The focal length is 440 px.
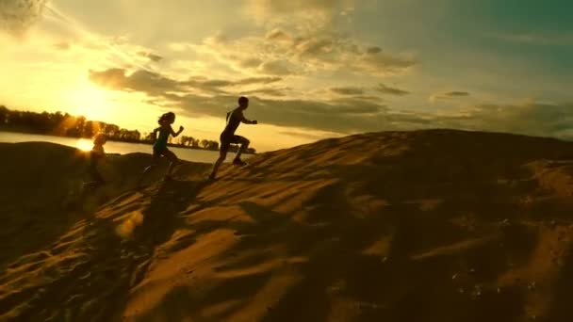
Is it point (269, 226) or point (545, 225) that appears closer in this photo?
point (545, 225)

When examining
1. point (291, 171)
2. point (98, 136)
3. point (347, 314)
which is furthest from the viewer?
point (98, 136)

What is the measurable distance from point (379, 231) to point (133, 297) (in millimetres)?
2287

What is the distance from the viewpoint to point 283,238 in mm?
4180

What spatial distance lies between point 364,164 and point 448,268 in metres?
2.91

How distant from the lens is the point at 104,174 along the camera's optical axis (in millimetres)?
11602

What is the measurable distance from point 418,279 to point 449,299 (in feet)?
0.91

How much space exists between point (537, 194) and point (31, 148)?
12.7 m

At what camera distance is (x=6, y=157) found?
1178cm

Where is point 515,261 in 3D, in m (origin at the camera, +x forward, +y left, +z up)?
(3.19, -1.67, -0.73)

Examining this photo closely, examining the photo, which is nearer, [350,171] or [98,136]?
[350,171]

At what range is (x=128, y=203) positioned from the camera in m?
7.70

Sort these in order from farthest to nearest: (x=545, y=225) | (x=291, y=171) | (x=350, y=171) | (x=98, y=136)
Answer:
1. (x=98, y=136)
2. (x=291, y=171)
3. (x=350, y=171)
4. (x=545, y=225)

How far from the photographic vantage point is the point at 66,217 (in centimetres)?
819

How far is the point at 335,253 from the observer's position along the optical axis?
12.1ft

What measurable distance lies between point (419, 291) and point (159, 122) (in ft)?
22.8

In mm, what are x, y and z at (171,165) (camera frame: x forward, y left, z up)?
(8922, 2364, -87)

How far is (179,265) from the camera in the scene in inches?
166

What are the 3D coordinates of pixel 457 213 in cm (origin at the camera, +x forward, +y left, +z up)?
(400, -157, -48)

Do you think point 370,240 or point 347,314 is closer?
point 347,314

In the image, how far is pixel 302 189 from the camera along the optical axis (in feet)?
18.1

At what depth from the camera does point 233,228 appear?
4.83 meters

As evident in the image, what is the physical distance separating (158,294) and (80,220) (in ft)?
15.7
